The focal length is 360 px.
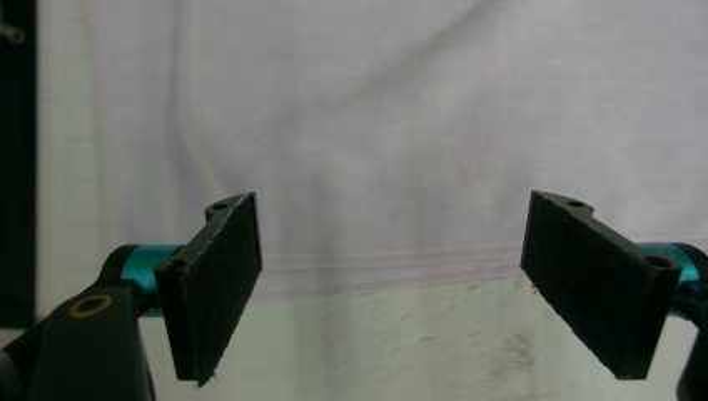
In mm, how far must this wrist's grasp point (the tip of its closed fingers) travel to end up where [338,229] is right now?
57

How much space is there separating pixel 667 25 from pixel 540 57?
0.228 ft

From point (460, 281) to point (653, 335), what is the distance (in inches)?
4.01

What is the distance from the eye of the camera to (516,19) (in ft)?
0.58

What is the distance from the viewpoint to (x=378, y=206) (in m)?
0.17

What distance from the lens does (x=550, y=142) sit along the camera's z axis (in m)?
0.17

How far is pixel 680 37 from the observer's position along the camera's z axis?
7.20 inches

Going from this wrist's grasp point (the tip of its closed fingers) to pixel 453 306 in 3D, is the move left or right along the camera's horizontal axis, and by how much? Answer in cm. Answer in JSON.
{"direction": "right", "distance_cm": 3.7}

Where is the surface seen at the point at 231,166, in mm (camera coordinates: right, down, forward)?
(-55, -15, 164)

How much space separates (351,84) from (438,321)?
0.12 m

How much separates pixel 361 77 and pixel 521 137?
0.269 ft

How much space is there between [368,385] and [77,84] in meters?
0.19

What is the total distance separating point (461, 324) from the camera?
6.50 inches

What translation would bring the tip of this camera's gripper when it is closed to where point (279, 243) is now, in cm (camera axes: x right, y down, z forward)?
(-4.2, 1.3, 5.0)

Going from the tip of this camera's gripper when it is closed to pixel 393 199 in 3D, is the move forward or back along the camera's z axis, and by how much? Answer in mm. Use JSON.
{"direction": "forward", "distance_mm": 57}

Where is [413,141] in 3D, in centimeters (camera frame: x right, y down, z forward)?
(2.8, -2.8, 17.1)

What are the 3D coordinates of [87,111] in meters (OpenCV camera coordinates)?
(-0.121, -0.041, 0.164)

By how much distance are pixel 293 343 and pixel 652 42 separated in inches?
8.96

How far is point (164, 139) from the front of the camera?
0.16m

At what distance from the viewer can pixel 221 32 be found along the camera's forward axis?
16.9cm

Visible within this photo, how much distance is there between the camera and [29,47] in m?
0.17

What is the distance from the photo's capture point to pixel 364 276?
165mm
